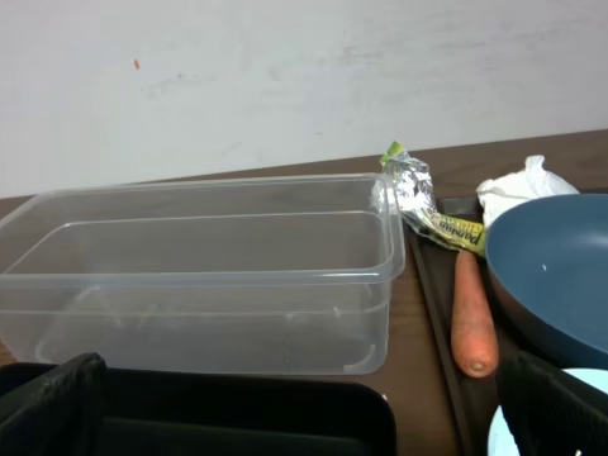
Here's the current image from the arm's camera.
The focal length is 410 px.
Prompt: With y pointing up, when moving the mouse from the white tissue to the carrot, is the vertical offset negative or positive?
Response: Negative

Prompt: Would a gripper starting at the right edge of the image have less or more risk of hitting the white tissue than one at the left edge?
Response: More

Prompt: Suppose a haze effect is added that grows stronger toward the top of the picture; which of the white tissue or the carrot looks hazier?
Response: The white tissue

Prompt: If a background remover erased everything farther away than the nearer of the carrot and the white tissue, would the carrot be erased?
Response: No

